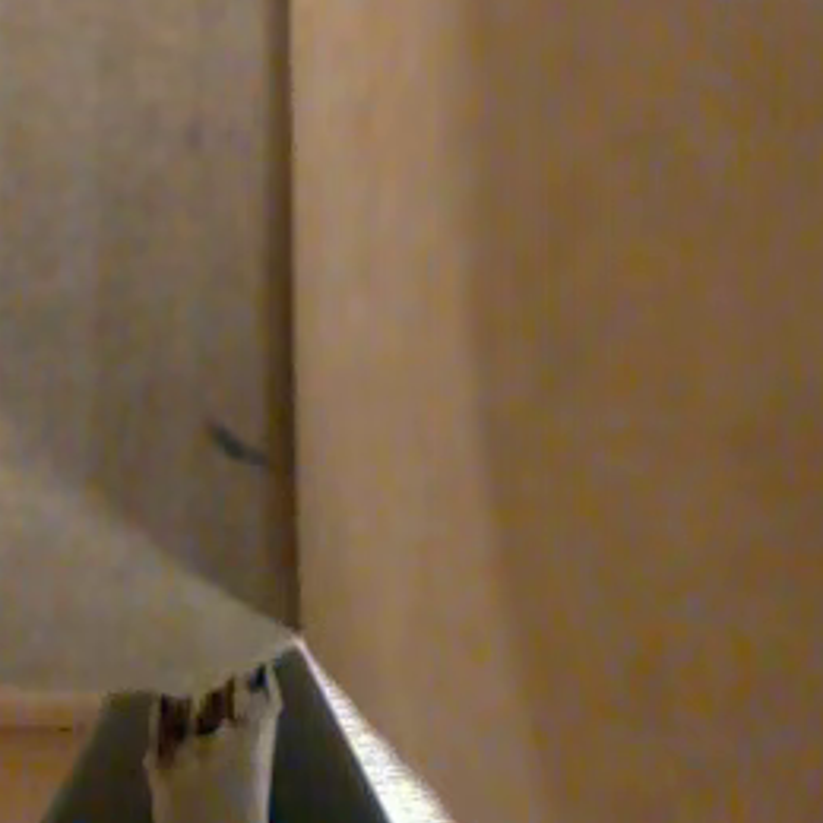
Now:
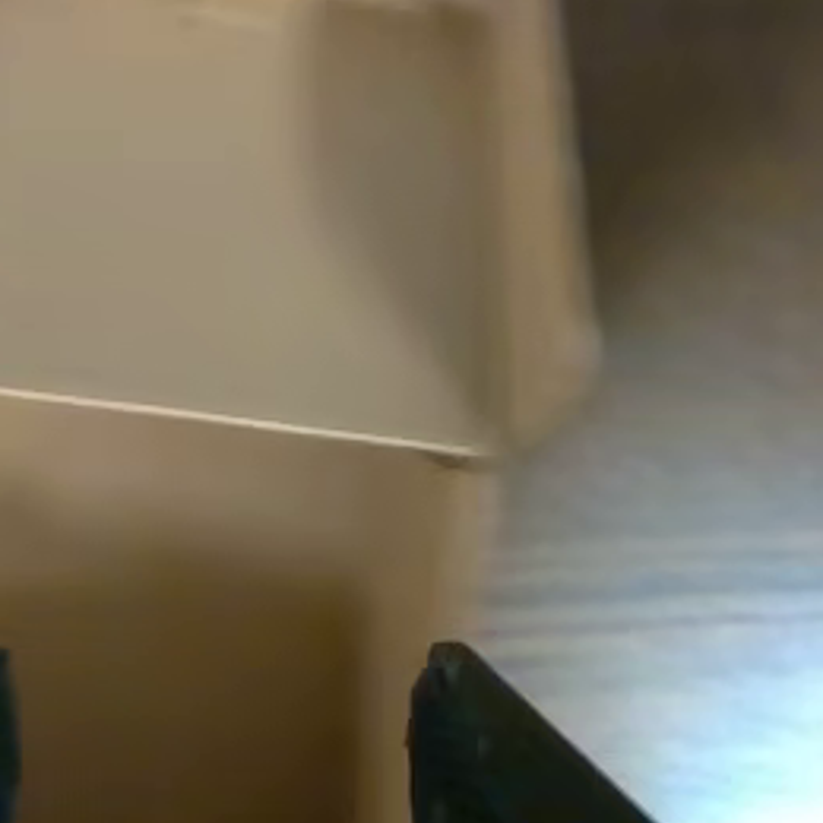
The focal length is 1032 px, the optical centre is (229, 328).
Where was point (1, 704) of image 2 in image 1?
on the gripper
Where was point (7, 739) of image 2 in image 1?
on the gripper
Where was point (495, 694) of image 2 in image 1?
on the gripper
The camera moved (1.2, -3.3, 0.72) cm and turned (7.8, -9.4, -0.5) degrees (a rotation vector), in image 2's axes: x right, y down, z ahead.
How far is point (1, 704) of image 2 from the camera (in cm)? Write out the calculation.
Match in image 1: it moves with the camera, so can't triangulate
Estimated depth ≈ 8.8 cm
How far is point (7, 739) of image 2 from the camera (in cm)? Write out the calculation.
Match in image 1: it moves with the camera, so can't triangulate
Estimated depth ≈ 9.2 cm
